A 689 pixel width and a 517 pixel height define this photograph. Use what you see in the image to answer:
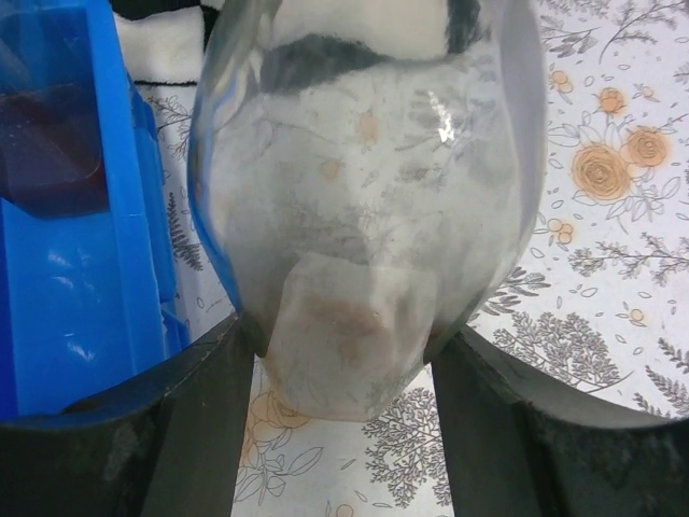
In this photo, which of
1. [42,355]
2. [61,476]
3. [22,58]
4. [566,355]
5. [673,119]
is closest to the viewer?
[61,476]

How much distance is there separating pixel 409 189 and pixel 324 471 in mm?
202

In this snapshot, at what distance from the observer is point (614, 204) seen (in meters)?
0.295

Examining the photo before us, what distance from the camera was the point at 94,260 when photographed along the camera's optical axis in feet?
0.816

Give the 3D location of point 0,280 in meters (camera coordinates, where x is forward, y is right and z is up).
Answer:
(0.233, -0.174, -0.011)

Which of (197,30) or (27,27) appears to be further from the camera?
(197,30)

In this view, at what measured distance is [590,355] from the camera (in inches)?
10.56

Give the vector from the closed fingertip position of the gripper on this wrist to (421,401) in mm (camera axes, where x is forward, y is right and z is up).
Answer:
(103, 42, -58)

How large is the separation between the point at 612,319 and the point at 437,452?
0.132 metres

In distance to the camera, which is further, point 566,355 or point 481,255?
point 566,355

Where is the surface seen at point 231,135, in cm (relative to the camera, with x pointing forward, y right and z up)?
(8.3, -2.0, 2.2)

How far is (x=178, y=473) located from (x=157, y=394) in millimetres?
14

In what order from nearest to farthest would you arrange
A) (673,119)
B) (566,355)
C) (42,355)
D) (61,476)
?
1. (61,476)
2. (42,355)
3. (566,355)
4. (673,119)

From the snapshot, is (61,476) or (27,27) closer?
(61,476)

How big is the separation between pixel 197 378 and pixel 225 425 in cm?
2.3

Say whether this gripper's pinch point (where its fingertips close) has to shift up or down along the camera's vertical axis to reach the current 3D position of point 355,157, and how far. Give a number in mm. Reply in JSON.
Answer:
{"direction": "up", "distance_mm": 37}

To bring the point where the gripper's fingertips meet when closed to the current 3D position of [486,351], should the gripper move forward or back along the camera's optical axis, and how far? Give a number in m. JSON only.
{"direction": "back", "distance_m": 0.044}

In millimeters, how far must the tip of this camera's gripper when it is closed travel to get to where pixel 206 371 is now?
61

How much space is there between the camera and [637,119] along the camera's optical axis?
314mm

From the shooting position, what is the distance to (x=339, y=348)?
9.9cm

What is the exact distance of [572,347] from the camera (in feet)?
0.880

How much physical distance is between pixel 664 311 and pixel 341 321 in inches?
10.69

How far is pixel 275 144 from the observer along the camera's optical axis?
0.264ft

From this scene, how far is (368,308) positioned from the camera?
0.292 ft

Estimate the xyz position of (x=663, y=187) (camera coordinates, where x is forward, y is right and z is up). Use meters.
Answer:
(0.302, 0.209, 0.046)

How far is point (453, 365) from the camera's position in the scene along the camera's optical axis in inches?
4.35

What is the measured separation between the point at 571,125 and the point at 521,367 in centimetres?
26.4
